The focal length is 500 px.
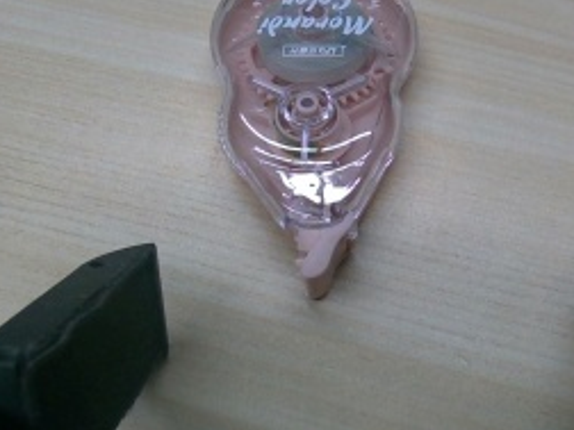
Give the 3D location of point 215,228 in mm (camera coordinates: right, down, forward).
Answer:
(-16, 3, 115)

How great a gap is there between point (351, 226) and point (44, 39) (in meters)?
0.110

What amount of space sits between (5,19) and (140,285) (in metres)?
0.118

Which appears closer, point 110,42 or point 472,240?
point 472,240

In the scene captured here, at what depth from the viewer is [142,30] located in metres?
0.150

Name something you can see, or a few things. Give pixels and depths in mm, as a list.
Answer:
- dispenser [313,105]: 111 mm

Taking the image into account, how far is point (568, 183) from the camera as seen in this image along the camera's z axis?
0.363 ft

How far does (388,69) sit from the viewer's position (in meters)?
0.116

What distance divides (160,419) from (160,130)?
7.0cm

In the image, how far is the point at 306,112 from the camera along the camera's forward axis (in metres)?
0.109

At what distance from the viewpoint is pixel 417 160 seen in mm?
118

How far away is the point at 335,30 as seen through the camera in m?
0.118

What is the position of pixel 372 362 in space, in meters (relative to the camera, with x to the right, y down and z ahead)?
(0.017, 0.029, 0.096)

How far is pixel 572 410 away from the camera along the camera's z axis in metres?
0.087

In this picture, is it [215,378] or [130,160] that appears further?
[130,160]

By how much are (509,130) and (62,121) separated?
114mm

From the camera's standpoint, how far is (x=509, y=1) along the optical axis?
0.143 m

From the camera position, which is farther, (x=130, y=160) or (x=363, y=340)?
(x=130, y=160)
